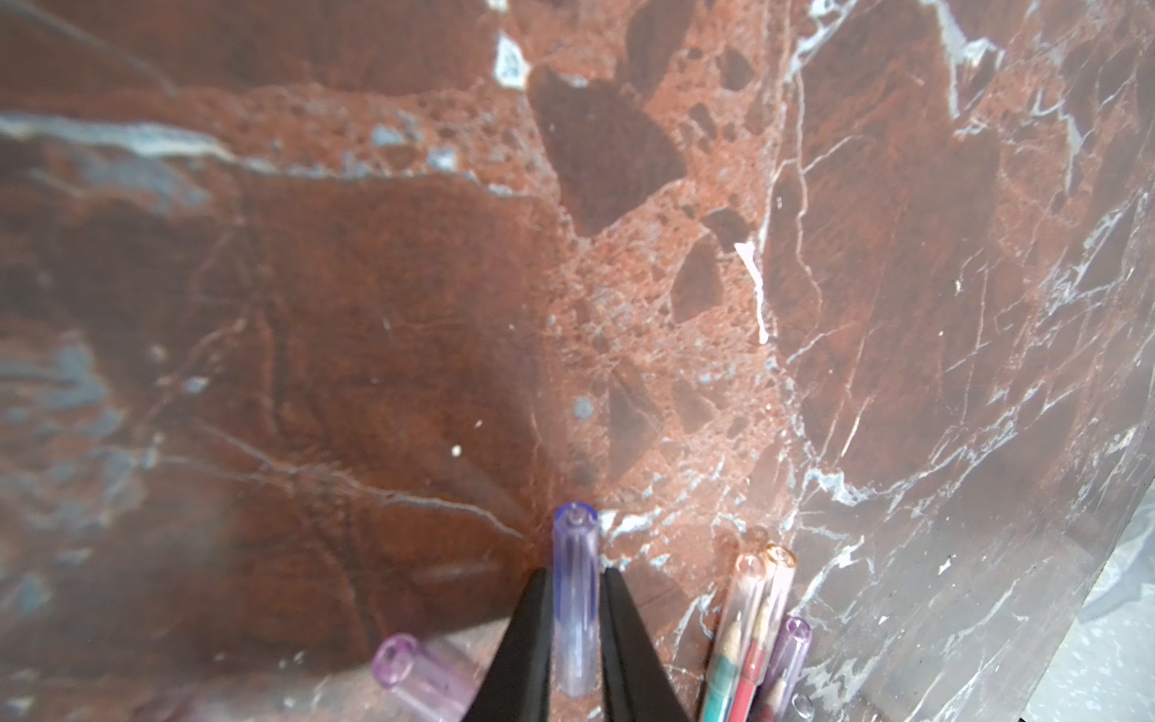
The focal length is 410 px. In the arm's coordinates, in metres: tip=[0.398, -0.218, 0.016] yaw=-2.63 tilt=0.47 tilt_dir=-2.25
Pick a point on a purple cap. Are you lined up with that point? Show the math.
Purple cap: pixel (427, 683)
Going straight down, the gripper lands at: (573, 586)
Error right in the picture ~ -0.034 m
Error up in the picture ~ -0.014 m
Picture right, in the arm's axes = (cos(yaw), sin(yaw)) = (cos(-2.63), sin(-2.63)) = (-0.872, -0.490)
Picture up, in the arm's axes = (-sin(yaw), cos(yaw)) = (0.490, -0.872)
Move = error right * picture right + error up * picture up = -0.034 * (-0.872, -0.490) + (-0.014) * (0.490, -0.872) = (0.023, 0.029) m
New position = tip + move = (0.398, -0.218) + (0.023, 0.029) = (0.421, -0.189) m
Length of the move = sqrt(0.023**2 + 0.029**2) = 0.037 m
Lined up (within 0.02 m)? 0.037 >= 0.02, so no
